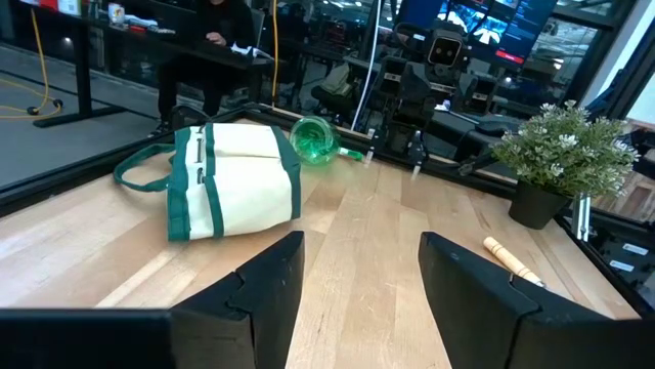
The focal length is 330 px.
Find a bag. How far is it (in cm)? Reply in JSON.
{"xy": [232, 180], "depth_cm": 35.4}
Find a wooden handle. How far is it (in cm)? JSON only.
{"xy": [496, 249], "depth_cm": 47.9}
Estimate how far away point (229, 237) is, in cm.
37.4
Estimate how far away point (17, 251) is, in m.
0.28
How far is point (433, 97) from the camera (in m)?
0.55
